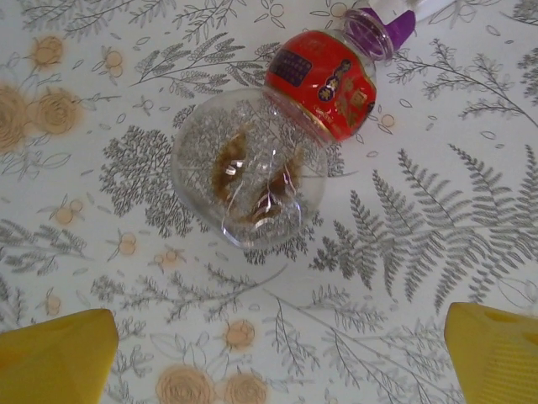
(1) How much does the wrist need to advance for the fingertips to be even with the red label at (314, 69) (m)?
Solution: 0.087 m.
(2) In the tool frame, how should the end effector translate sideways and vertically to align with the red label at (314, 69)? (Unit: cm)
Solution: 1.7 cm right, 6.2 cm up.
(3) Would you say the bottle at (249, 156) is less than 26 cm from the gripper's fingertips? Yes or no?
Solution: Yes.
